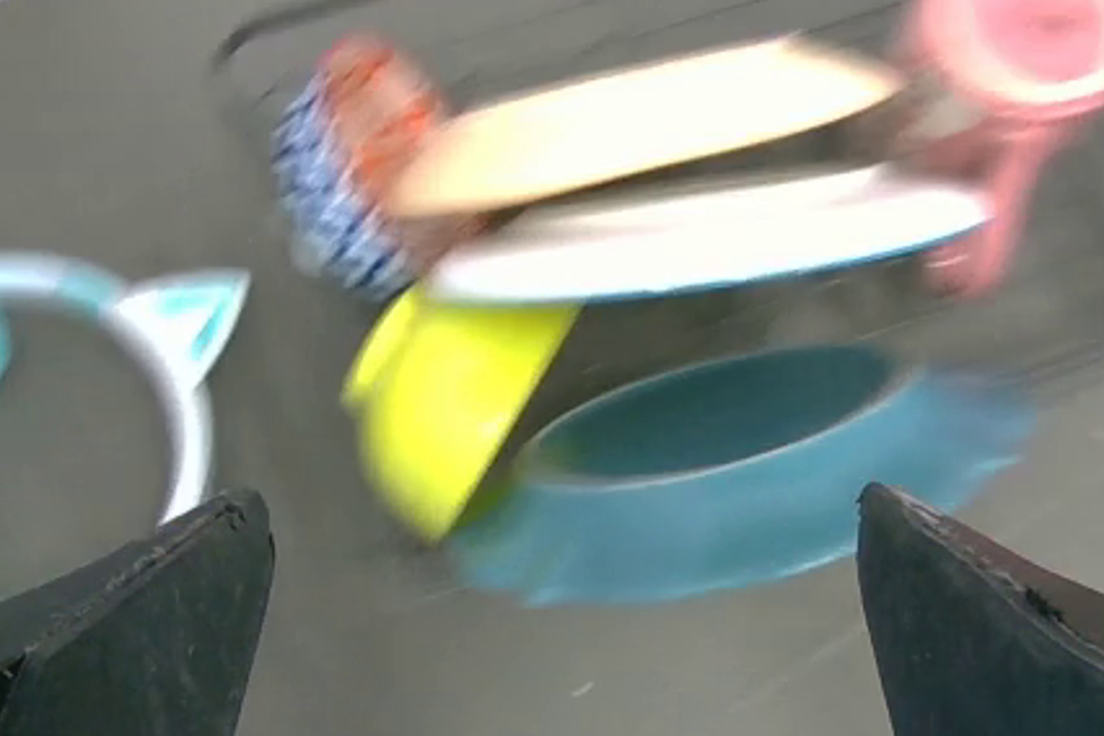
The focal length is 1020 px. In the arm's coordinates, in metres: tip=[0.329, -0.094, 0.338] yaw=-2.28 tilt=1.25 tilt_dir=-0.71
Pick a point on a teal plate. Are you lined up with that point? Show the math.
Teal plate: pixel (747, 472)
Where the gripper would land, going straight down: (563, 691)
Offset right in the image ~ 0.054 m
Offset up in the image ~ 0.048 m
Image right, in the arm's axes = (cos(yaw), sin(yaw)) = (cos(-2.28), sin(-2.28)) = (-0.651, -0.759)
Image up, in the arm's axes = (-sin(yaw), cos(yaw)) = (0.759, -0.651)
Move = offset right * image right + offset up * image up = 0.054 * (-0.651, -0.759) + 0.048 * (0.759, -0.651) = (0.001, -0.072) m
Target = tip + move = (0.329, -0.094) + (0.001, -0.072) = (0.330, -0.166) m
Length of the move = sqrt(0.001**2 + (-0.072)**2) = 0.072 m
Lined up (within 0.02 m)? 0.072 >= 0.02, so no
